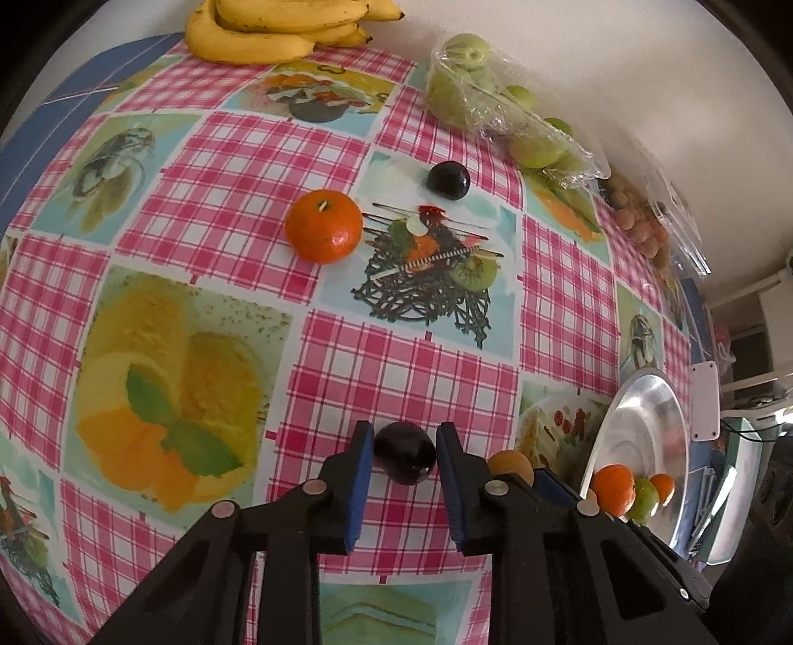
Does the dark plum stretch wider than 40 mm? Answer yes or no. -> no
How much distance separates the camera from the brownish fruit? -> Its depth is about 126 mm.
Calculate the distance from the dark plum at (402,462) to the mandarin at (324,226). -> Best guess: 106 mm.
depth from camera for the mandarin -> I'd estimate 122 mm.
